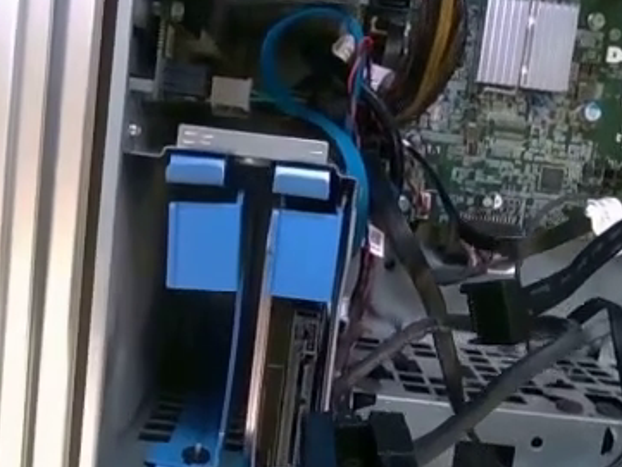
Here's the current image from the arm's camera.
1. Depth to the spot at column 614, row 288, please. Use cm. Digits only.
35.6
2. Is the distance from the camera to the board at column 603, row 68 greater than the distance to the spot at column 283, row 107?
Yes
3. Give me the range from the camera to the spot at column 135, row 2. Use cm. Digits only.
18.3
4. What is the distance between the camera and the spot at column 155, row 118? Use cm. Digits only.
22.1
5. Report the depth value at the spot at column 407, row 119. Use cm. Digits only.
27.2
6. Camera distance of the spot at column 435, row 293? Use cm. Digits only.
23.9
7. please estimate depth for the spot at column 105, row 286
Use cm. Digits only.
19.0
